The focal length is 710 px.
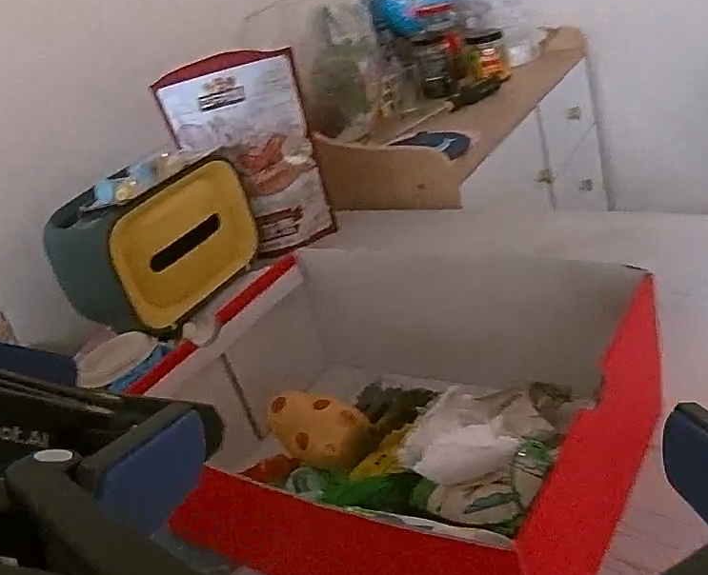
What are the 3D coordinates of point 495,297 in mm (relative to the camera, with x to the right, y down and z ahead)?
(92, 7, 464)

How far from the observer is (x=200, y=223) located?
28.15 inches

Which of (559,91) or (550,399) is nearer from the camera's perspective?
(550,399)

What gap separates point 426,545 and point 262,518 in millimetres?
110

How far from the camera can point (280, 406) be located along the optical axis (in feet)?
1.530

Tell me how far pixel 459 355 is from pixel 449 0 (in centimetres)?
89.0

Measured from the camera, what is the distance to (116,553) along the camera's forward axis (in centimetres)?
7.0

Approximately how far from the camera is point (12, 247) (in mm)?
751

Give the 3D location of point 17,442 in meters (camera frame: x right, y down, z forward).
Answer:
(-0.087, 0.040, 0.167)

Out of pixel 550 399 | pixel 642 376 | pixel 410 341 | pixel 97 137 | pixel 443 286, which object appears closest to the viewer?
pixel 642 376

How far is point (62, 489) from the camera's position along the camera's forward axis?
0.272ft

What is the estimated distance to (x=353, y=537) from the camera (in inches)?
12.24

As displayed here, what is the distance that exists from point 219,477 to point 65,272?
42.9cm

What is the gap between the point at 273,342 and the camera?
1.765 feet

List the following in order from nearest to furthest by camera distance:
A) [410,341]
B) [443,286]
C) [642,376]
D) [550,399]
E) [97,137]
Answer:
[642,376]
[550,399]
[443,286]
[410,341]
[97,137]

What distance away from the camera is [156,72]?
0.890 meters

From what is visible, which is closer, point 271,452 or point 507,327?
point 507,327

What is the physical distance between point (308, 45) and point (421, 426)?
2.399 ft

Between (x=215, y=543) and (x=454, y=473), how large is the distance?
170mm

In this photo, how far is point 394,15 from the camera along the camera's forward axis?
1202 millimetres

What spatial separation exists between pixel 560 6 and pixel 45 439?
1.253 m

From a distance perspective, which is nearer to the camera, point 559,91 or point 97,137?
point 97,137

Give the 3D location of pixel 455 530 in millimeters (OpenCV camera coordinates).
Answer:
(45, 115, 322)
